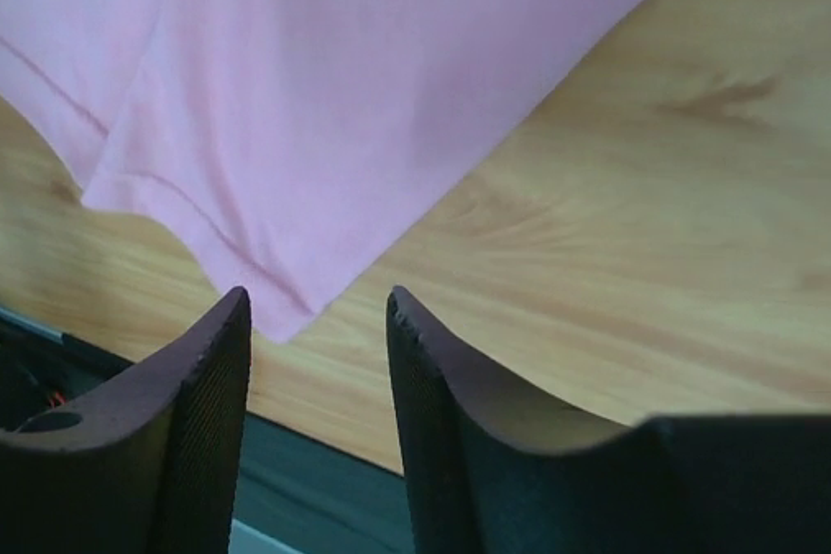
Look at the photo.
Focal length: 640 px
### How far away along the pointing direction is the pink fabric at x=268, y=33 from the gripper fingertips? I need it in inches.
I'd say 3.3 inches.

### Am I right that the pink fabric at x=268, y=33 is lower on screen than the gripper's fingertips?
No.

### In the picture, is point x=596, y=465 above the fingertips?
No.

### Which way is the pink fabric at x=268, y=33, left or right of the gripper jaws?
Left, I think.

